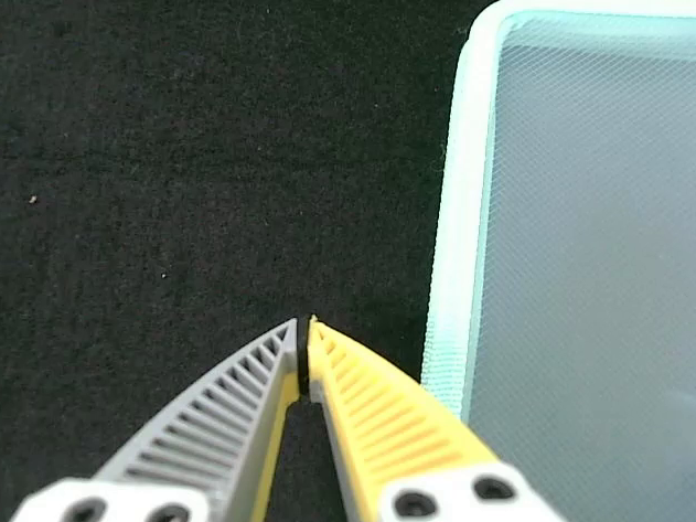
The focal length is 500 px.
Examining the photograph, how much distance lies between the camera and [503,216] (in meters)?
0.17

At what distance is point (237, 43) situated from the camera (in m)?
0.20

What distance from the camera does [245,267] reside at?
165mm

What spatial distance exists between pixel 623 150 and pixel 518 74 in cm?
4.6

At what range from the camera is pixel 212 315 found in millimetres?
159

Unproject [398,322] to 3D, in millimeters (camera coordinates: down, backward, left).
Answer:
(20, -159, -16)

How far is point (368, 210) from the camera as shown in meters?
0.17

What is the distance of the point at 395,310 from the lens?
0.16 metres

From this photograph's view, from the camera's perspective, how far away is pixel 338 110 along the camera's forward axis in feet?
0.62

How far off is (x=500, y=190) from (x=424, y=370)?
68mm

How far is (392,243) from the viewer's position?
16.9cm

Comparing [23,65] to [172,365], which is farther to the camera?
[23,65]

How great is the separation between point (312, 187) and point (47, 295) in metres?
0.09

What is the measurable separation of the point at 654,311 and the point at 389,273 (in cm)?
8.4

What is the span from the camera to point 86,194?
0.17m

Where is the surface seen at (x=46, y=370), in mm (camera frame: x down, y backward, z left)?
(33, -153, 92)

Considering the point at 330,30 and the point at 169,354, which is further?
the point at 330,30

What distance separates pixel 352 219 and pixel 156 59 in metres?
0.10

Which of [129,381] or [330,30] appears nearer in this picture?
[129,381]

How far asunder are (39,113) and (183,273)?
89 millimetres

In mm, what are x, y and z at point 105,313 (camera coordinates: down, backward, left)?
(17, -159, 77)
